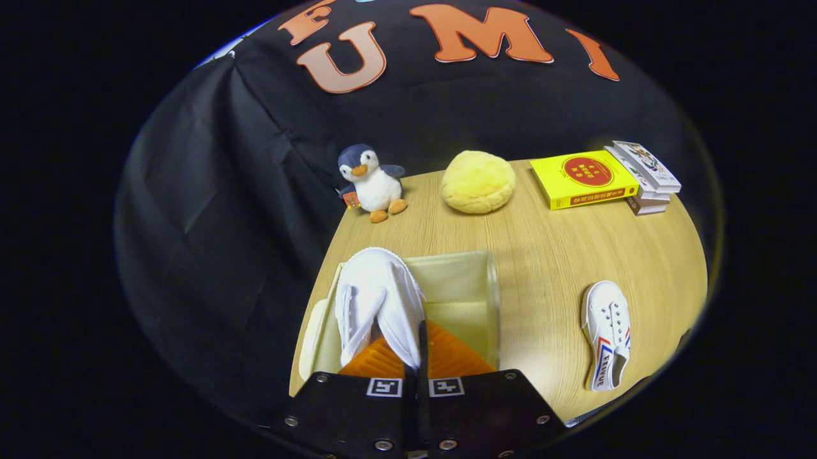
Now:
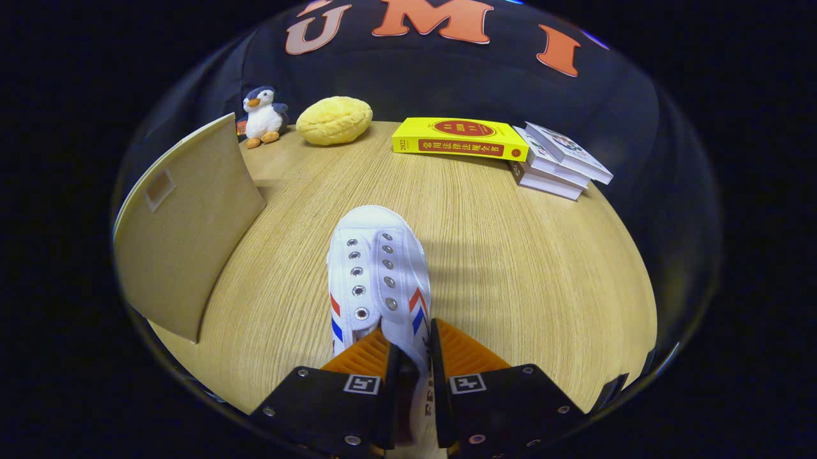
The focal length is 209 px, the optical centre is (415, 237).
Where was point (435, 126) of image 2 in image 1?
[568, 174]
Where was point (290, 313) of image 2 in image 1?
[567, 362]
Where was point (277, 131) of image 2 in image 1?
[401, 198]
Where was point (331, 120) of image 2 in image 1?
[493, 192]
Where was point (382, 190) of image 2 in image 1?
[575, 256]
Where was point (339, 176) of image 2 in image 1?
[533, 249]
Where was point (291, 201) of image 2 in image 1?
[513, 285]
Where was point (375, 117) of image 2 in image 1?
hidden
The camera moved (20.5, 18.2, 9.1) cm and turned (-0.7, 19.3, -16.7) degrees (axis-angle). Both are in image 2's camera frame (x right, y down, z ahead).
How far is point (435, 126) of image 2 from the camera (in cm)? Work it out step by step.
Same point in image 1: (568, 174)
Lens distortion: too large to triangulate
Estimated depth ≈ 38.1 cm
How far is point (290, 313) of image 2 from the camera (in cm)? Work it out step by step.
Same point in image 1: (567, 362)
Lens distortion: too large to triangulate
Estimated depth ≈ 16.4 cm
